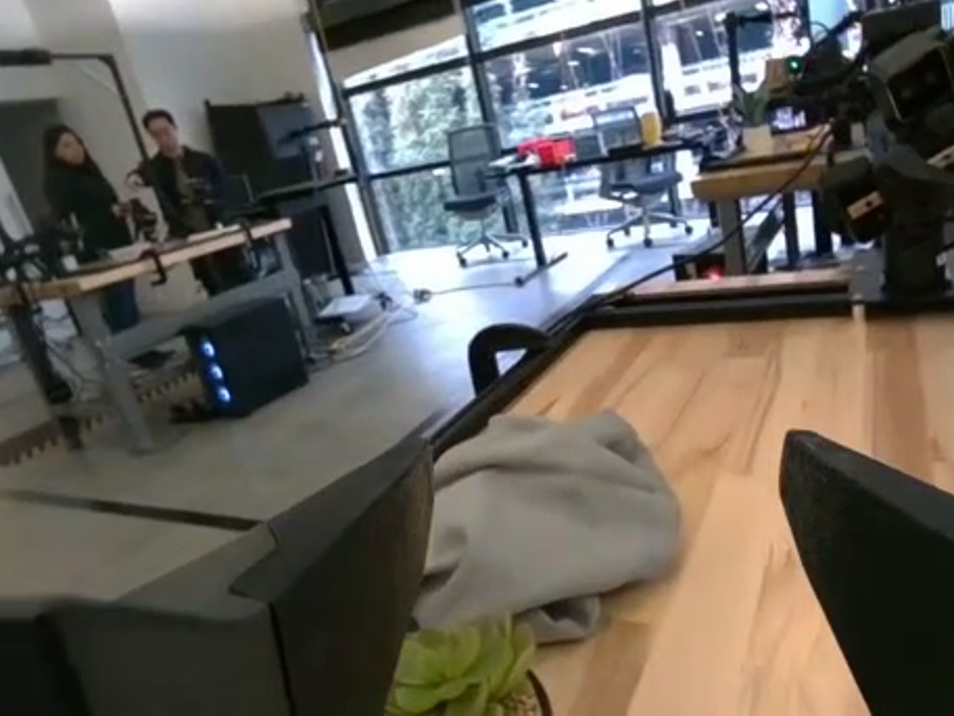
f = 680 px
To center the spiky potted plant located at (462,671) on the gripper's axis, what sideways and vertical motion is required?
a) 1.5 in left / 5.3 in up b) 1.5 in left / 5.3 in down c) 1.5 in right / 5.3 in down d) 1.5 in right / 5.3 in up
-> b
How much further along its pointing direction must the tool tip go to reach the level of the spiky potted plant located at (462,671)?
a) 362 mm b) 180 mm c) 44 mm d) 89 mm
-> d
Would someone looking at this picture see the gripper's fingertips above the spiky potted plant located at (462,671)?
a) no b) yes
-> b
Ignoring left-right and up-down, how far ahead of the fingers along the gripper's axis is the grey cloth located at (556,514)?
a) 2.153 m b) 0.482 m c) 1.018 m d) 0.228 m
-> d
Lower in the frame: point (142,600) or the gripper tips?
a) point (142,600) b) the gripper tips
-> a
